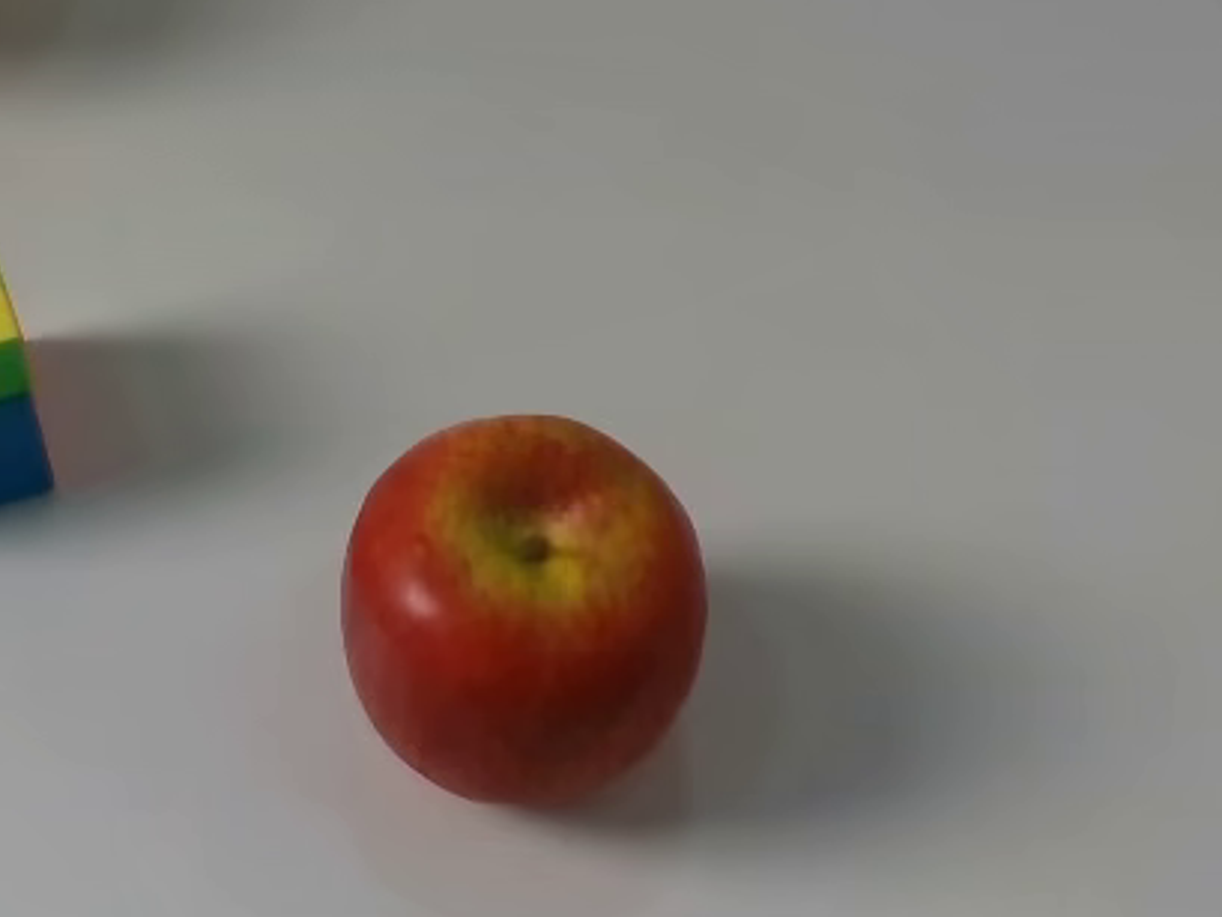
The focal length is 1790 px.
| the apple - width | 7.4 cm |
